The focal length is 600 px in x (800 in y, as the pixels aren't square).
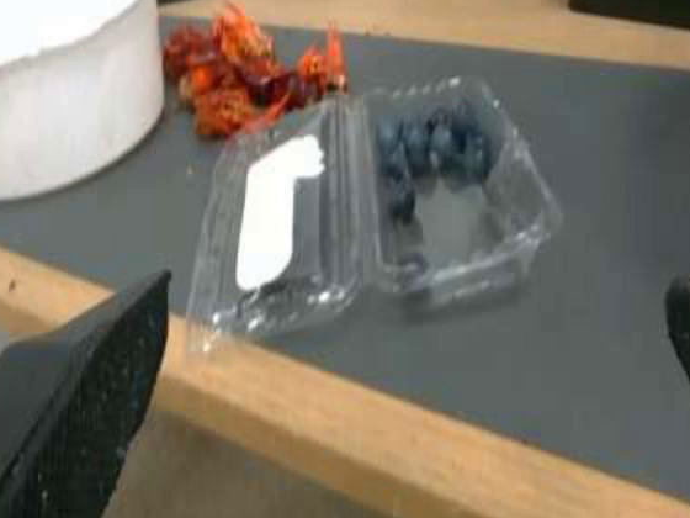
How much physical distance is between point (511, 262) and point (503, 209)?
1.96 inches

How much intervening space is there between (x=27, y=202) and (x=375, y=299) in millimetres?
288

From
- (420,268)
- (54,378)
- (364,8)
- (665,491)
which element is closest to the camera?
(54,378)

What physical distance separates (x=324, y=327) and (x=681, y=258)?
211 millimetres

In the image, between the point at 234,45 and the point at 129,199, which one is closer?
the point at 129,199

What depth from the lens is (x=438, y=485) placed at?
0.833ft

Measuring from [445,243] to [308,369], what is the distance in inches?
4.48

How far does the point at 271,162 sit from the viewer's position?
0.41 meters

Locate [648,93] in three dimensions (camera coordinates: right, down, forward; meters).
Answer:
(0.261, -0.107, 0.504)

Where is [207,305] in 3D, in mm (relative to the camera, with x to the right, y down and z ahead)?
(-79, 20, 347)

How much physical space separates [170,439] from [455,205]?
44.11 inches

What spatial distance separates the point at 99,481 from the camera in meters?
0.09

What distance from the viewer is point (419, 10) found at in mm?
726

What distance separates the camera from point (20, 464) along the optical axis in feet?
0.24

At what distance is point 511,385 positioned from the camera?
0.29m

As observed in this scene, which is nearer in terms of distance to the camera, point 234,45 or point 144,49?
point 144,49

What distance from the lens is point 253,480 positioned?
125.6 cm

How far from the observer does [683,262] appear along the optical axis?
338 mm

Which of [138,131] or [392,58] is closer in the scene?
[138,131]

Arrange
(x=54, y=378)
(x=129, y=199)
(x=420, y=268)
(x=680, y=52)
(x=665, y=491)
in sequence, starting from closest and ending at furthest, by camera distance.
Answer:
(x=54, y=378) < (x=665, y=491) < (x=420, y=268) < (x=129, y=199) < (x=680, y=52)

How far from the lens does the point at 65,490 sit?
0.270ft

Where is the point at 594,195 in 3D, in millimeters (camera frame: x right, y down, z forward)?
(169, -32, 398)

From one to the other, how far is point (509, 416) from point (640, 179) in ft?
0.68
